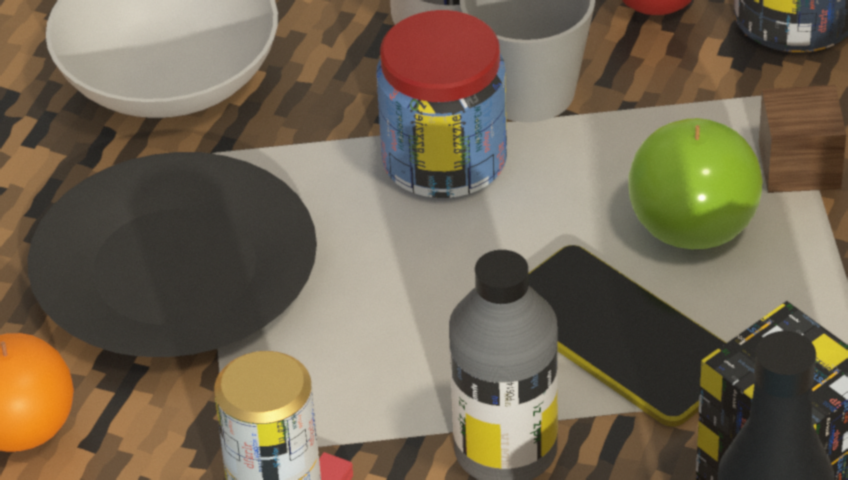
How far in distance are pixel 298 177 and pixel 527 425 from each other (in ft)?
0.99

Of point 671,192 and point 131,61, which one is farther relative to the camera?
point 131,61

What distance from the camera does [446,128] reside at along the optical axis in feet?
5.79

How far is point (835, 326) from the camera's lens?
1.72 m

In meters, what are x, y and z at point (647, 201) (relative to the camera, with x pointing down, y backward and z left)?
(-0.024, -1.737, -0.138)

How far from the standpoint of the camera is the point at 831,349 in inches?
61.04

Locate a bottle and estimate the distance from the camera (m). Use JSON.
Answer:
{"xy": [504, 373], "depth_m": 1.575}

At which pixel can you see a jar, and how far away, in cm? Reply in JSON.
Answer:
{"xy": [442, 104], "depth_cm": 175.6}

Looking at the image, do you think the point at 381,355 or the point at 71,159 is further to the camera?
the point at 71,159

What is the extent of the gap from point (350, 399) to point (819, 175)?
13.53 inches

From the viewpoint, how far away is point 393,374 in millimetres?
1708

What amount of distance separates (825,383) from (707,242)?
22.8cm

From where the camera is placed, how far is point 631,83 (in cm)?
188.8

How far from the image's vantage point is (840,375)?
5.041 feet

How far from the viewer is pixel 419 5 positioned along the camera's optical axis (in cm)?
189.9

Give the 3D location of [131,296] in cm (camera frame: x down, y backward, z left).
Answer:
(3.5, -175.8, 18.3)

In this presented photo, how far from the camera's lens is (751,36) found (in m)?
1.91

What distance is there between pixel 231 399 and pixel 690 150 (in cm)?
36.8
